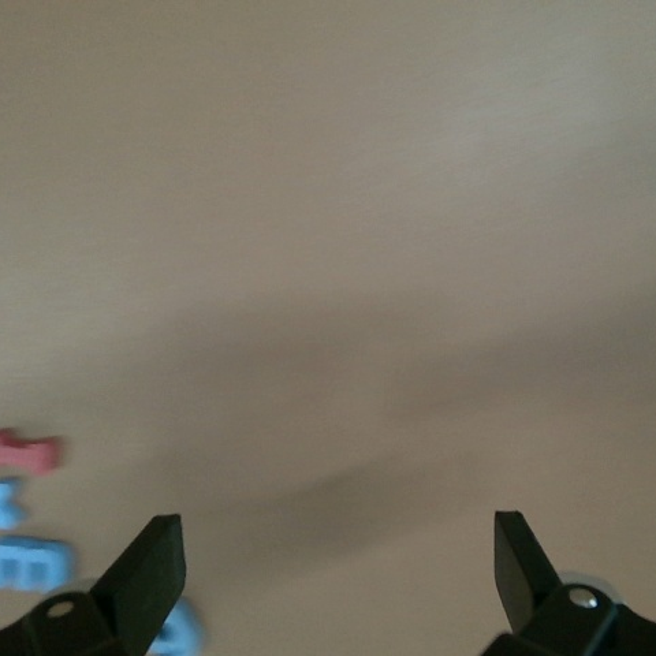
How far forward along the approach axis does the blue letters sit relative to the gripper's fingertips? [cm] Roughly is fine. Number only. 9
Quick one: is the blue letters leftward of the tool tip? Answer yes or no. yes
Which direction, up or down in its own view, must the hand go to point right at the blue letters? down
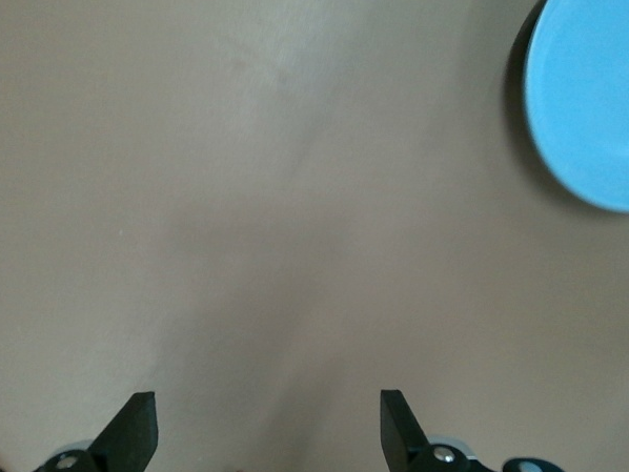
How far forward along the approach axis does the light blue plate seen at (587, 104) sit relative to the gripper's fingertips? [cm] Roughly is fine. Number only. 16
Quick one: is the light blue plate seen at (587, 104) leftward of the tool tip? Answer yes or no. no
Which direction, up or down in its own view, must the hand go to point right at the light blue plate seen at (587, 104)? up
